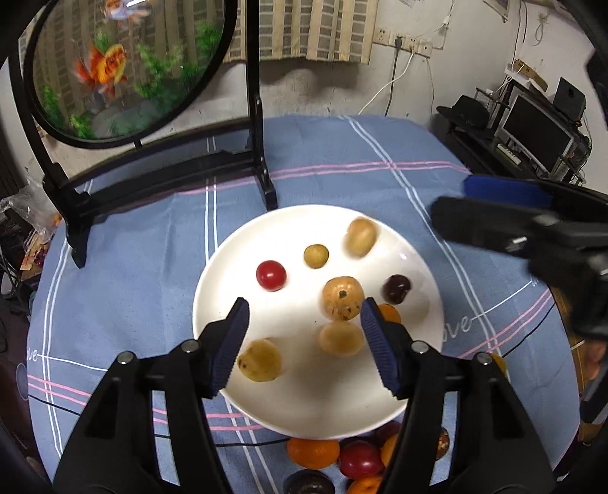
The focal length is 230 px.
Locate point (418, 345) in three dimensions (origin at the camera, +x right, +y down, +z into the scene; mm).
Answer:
(43, 39, 73)

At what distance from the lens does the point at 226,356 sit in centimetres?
7.9

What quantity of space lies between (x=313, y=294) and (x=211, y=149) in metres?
0.344

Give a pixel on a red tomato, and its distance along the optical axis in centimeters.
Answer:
(270,275), 23.1 centimeters

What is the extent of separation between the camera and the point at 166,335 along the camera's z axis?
0.680ft

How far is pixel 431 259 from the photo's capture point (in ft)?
0.911

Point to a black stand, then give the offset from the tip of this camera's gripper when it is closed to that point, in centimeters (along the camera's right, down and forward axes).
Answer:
(265, 182), offset (-5.3, -11.8, 19.0)

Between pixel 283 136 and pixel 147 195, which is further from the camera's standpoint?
pixel 283 136

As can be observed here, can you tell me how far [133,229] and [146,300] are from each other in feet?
0.416

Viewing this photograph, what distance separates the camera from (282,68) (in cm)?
73.5

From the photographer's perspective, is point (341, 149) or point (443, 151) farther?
point (443, 151)

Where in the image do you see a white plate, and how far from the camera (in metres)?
(296, 395), 0.181 metres

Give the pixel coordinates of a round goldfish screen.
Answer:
(125,68)

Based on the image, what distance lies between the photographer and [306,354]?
0.682 ft

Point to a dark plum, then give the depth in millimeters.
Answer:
(396, 288), 233 millimeters

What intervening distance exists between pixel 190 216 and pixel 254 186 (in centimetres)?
11.1

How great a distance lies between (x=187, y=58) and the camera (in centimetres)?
18.5

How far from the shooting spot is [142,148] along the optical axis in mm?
244

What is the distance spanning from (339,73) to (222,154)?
798mm

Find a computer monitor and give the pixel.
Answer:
[532, 129]

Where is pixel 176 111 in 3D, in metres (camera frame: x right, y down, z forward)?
(-0.161, -0.164, 0.232)

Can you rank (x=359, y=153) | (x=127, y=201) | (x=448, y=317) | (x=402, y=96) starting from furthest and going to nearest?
1. (x=402, y=96)
2. (x=359, y=153)
3. (x=127, y=201)
4. (x=448, y=317)

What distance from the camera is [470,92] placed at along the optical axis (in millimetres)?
892
